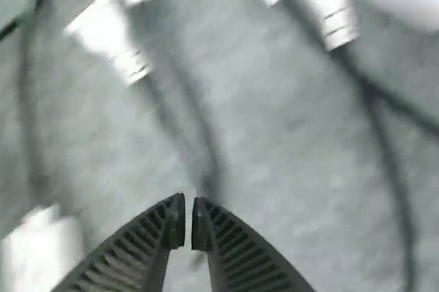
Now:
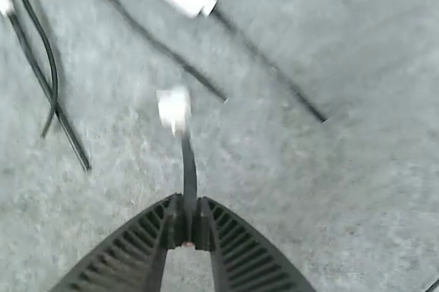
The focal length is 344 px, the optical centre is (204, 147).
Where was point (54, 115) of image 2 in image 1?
hidden
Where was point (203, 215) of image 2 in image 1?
on the gripper
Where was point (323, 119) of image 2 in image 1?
out of view
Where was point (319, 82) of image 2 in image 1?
out of view
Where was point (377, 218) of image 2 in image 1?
out of view
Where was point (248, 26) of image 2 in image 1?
out of view
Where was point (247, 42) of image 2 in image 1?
out of view
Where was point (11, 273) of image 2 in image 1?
out of view
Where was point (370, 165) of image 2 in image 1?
out of view
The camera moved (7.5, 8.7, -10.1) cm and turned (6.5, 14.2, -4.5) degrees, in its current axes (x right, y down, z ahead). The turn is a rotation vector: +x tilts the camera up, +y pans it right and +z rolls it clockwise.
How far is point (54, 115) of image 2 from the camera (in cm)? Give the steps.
In image 1: hidden, so can't triangulate
Depth ≈ 27.9 cm
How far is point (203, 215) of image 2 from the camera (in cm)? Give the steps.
In image 1: it moves with the camera, so can't triangulate
Depth ≈ 11.9 cm
